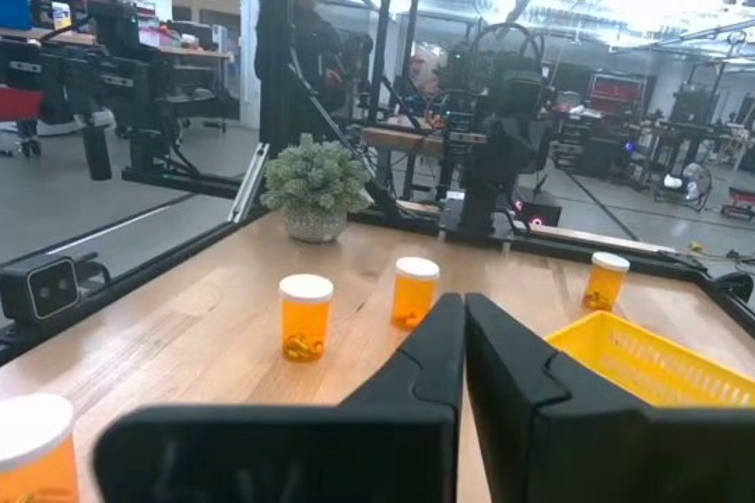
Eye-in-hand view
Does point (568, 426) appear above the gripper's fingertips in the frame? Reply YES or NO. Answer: NO
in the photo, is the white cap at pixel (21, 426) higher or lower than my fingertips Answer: lower
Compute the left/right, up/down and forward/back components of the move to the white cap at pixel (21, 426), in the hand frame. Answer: 7.7 inches to the left, 3.7 inches down, 2.7 inches forward
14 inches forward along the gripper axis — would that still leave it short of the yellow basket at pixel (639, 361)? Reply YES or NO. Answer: NO
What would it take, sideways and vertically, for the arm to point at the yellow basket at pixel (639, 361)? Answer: 7.7 inches to the right, 7.3 inches down
